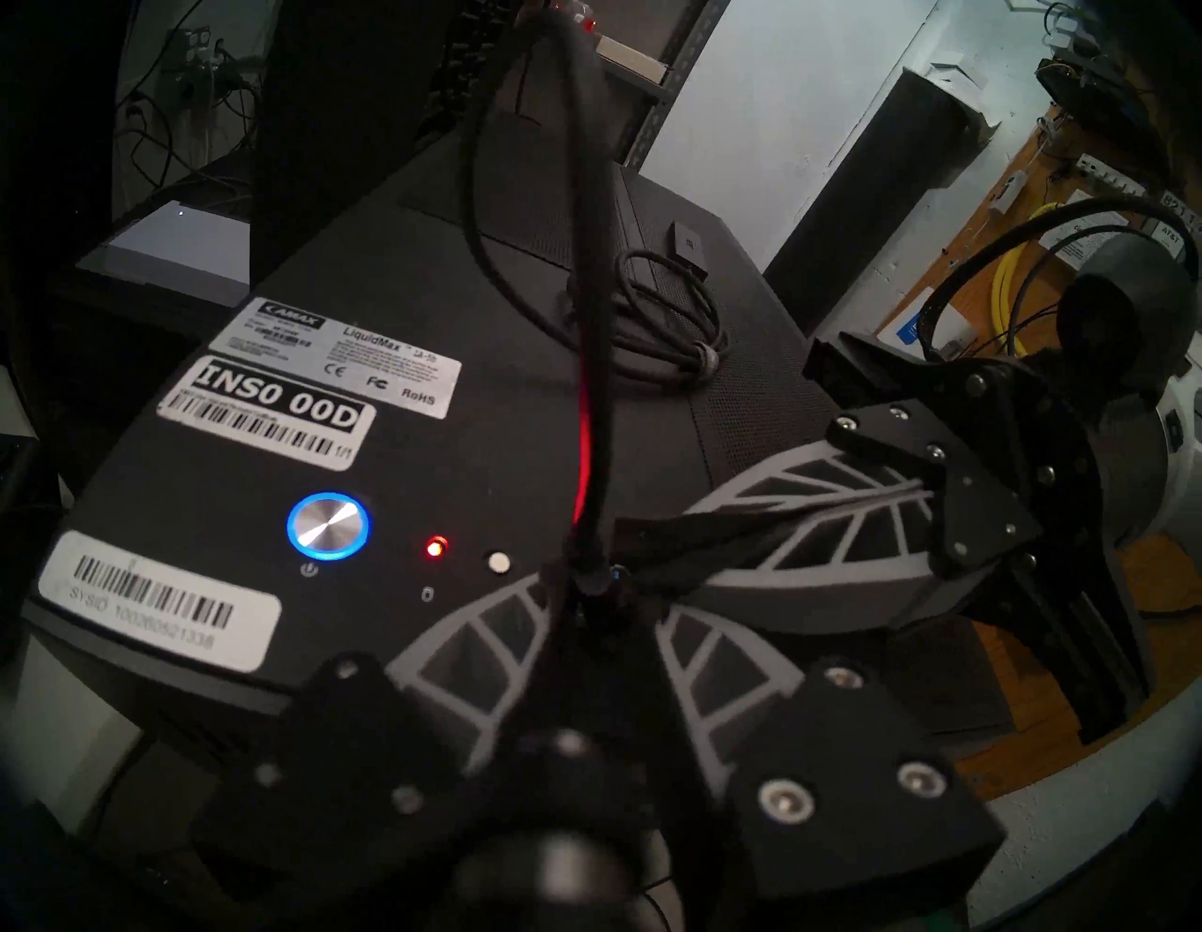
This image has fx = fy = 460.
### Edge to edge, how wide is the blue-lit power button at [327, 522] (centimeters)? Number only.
1.8

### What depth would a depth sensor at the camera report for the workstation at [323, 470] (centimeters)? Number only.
10.6

